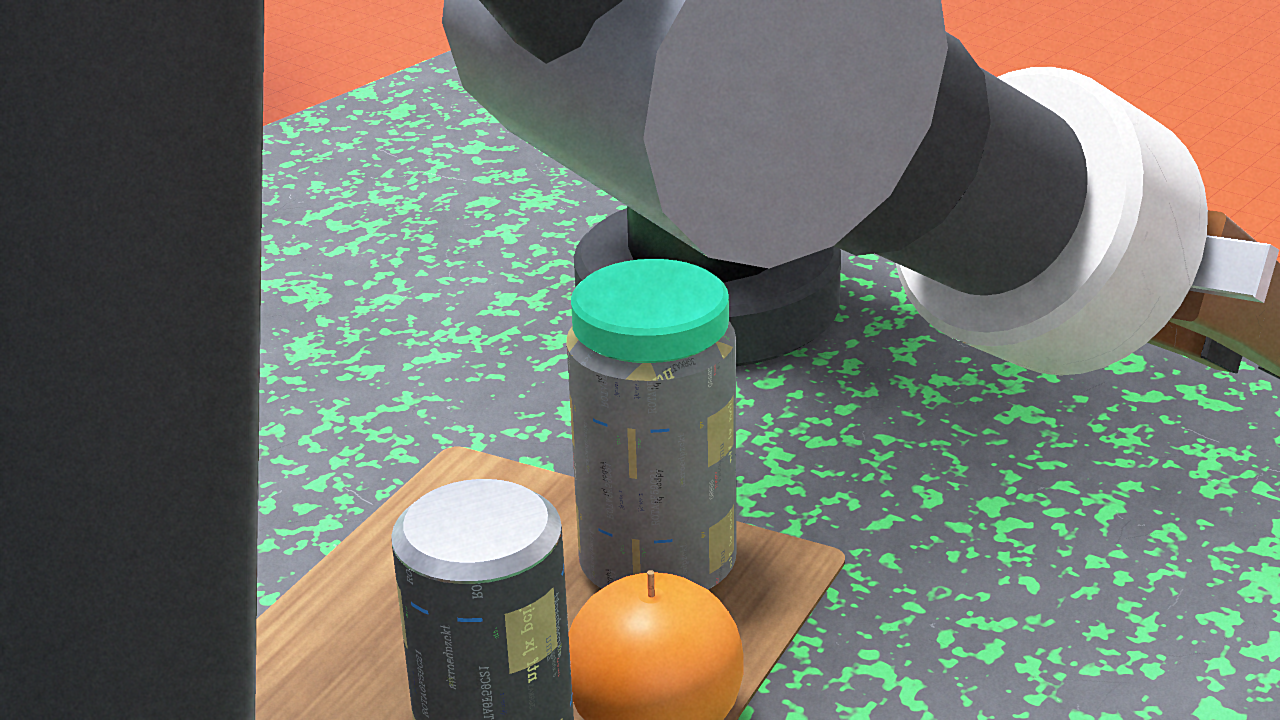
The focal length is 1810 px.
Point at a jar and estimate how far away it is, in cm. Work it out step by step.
Location: (653, 422)
Edges: (571, 424), (735, 424)
Apparent span = 735 − 571 = 164 px
Actual span ≈ 6.4 cm
Depth = focal length × actual span / apparent span = 1810 × 6.4 / 164 = 70.6 cm
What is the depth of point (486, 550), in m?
0.548
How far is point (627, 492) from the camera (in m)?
0.707
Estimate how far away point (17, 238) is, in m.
0.302
